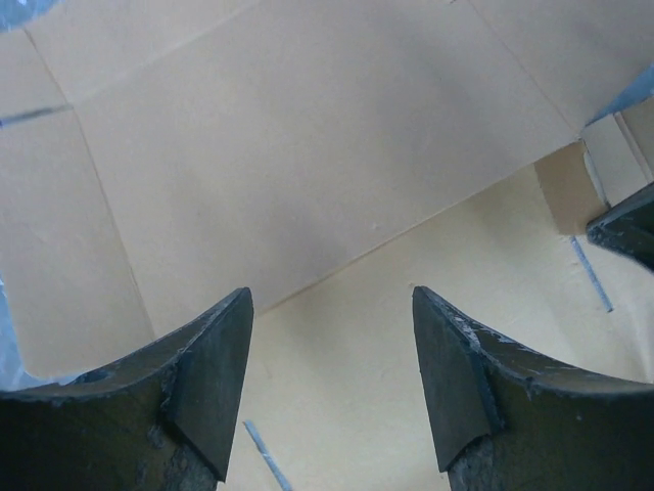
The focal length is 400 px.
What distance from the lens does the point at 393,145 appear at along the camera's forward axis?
0.264 metres

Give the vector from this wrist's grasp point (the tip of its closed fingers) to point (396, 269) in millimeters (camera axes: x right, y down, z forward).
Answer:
(45, -3, 118)

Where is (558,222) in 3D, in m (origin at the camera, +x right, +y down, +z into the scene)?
(0.151, -0.015, 0.266)

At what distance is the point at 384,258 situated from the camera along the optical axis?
0.267 meters

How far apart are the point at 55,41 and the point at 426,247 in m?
0.281

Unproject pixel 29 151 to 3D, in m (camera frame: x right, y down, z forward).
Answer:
(-0.198, -0.060, 0.256)

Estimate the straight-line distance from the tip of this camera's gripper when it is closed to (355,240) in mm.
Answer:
119

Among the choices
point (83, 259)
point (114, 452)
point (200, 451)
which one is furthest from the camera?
point (83, 259)

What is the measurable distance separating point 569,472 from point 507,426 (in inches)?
0.47

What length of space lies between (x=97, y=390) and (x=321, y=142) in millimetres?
223

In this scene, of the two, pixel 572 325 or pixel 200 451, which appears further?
pixel 572 325

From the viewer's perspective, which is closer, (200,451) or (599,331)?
(200,451)

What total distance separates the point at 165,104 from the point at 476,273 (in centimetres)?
23.6

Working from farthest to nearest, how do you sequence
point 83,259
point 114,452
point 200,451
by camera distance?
point 83,259 → point 200,451 → point 114,452

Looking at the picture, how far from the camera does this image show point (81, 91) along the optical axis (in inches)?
10.27

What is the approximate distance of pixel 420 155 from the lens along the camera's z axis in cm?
26.4

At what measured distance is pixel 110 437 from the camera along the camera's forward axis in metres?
0.056

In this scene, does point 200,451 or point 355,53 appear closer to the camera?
point 200,451

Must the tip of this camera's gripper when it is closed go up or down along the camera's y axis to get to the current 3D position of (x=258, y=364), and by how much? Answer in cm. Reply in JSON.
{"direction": "down", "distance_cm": 6.1}

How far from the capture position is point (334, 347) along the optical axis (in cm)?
26.8

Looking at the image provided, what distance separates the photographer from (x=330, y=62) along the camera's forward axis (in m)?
0.263

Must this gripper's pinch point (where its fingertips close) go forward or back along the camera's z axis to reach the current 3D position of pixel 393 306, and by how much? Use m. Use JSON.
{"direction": "forward", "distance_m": 0.119}

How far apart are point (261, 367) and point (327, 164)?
5.64 inches

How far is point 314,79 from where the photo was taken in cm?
26.3

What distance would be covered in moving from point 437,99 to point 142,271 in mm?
226

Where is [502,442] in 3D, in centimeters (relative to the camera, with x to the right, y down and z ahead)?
(2.9, 3.4, 6.8)

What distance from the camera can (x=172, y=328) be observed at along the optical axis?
0.839ft
